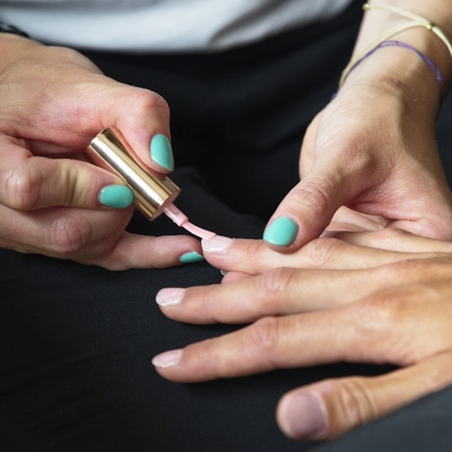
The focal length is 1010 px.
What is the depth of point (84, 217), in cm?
44.2
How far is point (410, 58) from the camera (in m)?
0.53
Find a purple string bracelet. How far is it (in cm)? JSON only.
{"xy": [403, 46], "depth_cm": 53.8}
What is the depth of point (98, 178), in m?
0.43
